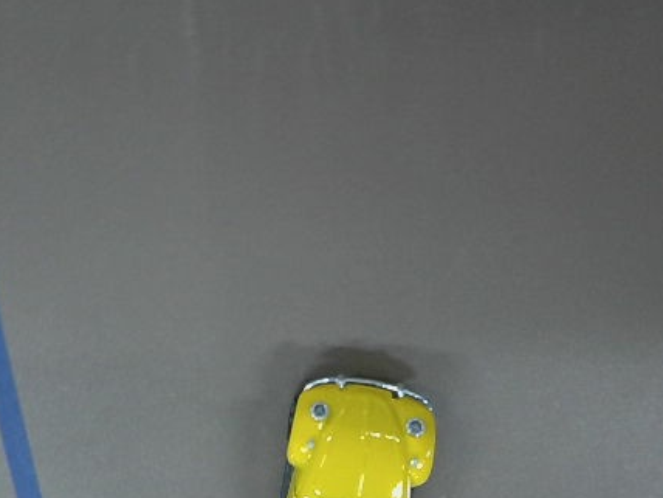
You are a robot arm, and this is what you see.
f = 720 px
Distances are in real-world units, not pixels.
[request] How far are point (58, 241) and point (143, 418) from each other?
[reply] 7.3 cm
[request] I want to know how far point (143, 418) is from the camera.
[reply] 26.1 cm
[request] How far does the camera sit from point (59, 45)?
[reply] 21.2 cm
